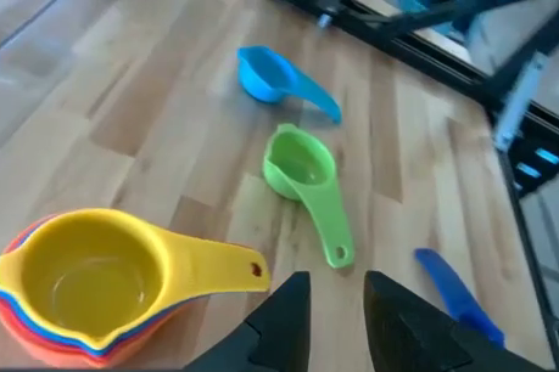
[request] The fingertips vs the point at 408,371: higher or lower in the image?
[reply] Higher
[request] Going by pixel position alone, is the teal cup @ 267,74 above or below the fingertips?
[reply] Above
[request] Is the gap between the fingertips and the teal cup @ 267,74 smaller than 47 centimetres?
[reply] Yep
